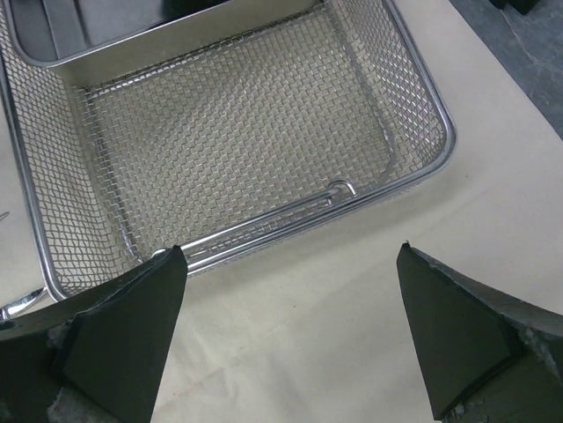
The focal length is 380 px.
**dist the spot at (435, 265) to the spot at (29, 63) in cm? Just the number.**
29.4

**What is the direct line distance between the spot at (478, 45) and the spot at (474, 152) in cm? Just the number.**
8.9

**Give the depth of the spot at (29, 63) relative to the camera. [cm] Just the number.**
26.7

